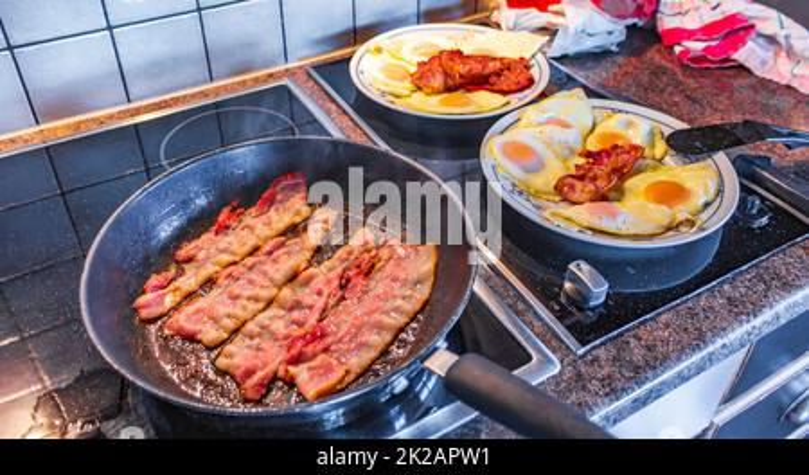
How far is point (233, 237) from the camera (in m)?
0.85
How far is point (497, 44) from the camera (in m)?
1.19
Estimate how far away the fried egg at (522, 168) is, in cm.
90.0
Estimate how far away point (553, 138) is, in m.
0.95
